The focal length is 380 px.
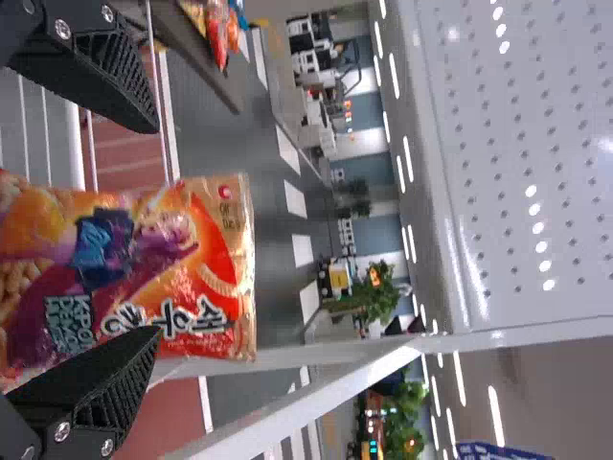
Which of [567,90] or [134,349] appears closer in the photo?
[134,349]

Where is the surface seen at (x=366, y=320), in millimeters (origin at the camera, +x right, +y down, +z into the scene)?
(1056, 1768, 7181)

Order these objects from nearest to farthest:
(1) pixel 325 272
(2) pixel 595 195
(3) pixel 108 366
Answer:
(3) pixel 108 366
(2) pixel 595 195
(1) pixel 325 272

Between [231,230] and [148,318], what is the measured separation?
9.6 centimetres

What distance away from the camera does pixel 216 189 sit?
0.335 meters

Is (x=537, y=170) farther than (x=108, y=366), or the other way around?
(x=537, y=170)

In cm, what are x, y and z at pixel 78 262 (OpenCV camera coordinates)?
(-17.3, 2.6, 27.9)

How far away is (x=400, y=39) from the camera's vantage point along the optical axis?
0.336m

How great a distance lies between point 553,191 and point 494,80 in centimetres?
10.1

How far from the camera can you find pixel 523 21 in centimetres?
30.8

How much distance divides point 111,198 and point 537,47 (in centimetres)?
36.6

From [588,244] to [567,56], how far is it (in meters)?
0.151

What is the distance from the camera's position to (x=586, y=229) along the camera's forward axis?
28.6 cm

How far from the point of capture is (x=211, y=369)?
0.356 meters

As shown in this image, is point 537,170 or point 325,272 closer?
point 537,170

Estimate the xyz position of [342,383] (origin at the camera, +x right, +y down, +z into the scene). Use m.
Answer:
(0.020, 0.098, 0.235)

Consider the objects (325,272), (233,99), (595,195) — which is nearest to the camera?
(595,195)

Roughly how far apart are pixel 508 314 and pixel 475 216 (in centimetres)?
8.0

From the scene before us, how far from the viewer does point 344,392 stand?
0.237 meters

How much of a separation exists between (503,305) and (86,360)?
28.0 centimetres

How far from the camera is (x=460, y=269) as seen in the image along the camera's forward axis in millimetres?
298

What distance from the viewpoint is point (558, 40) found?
301 millimetres

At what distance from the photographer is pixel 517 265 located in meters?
0.291
